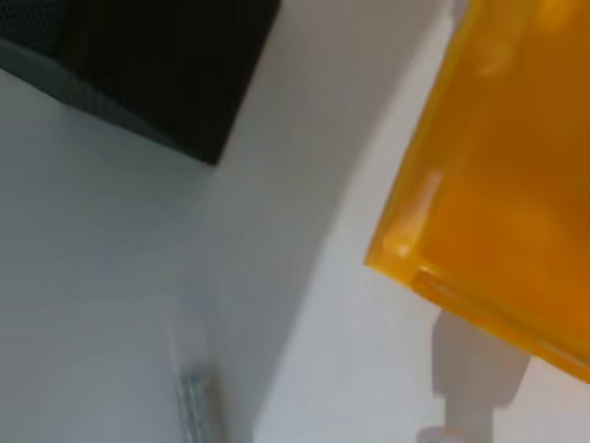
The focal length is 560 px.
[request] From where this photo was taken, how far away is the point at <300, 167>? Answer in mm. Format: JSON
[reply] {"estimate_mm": 217}
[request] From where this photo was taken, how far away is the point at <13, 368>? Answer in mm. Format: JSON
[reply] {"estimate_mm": 225}
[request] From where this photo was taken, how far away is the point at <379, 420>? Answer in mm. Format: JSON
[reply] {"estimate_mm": 205}
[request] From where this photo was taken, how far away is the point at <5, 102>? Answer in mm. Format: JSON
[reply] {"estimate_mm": 234}
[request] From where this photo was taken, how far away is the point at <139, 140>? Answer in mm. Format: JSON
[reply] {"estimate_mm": 226}
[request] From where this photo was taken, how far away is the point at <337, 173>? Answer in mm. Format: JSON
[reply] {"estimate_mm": 215}
